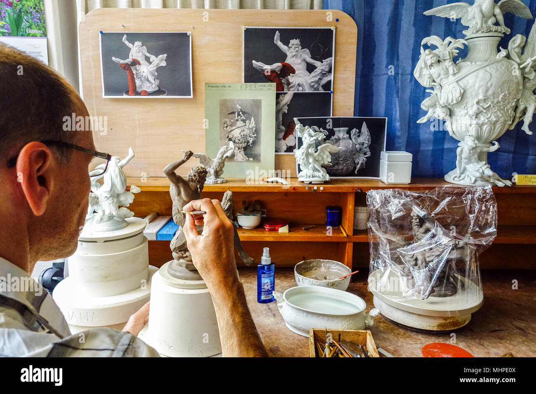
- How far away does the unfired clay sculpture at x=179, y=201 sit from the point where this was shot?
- approximately 97.5cm
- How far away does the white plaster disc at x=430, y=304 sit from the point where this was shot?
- approximately 108.2cm
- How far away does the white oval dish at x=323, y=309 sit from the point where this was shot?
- approximately 112.6cm
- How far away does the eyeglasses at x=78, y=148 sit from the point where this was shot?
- approximately 65.8cm
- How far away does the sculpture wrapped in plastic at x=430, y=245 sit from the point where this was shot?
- approximately 111.9cm
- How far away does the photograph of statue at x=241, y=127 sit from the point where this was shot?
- approximately 145.7cm
